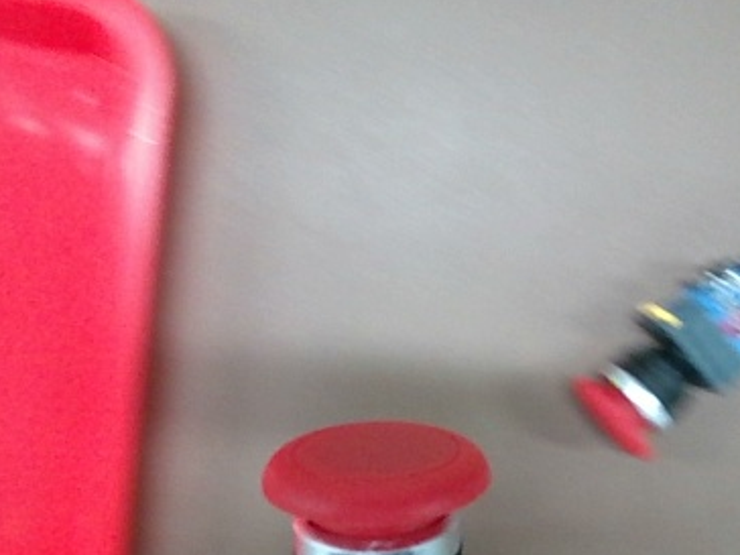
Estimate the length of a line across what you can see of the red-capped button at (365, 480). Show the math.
Real size ≈ 3.8 cm
Edges: (263, 480), (488, 480)
Size in the image = 488 - 263 = 225 px
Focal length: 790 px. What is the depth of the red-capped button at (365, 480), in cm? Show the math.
Distance from the camera = focal length × real size / size in the image = 790 × 3.8 / 225 = 13.3 cm
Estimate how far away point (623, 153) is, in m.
0.300
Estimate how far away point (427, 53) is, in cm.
29.3
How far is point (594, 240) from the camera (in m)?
0.304
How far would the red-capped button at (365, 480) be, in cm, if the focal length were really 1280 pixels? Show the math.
Distance from the camera = focal length × real size / size in the image = 1280 × 3.8 / 225 = 21.6 cm
